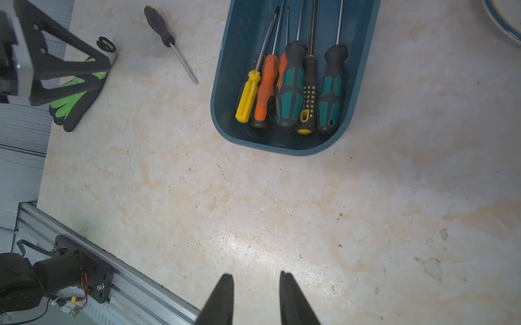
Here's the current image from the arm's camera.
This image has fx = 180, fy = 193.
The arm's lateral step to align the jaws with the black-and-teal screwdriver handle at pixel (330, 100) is 83 mm to the right.
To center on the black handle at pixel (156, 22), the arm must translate left.
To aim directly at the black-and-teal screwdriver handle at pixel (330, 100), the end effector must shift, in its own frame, up.
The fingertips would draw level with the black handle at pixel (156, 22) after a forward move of 349 mm.
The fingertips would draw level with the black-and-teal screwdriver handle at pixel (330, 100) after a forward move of 162 mm.
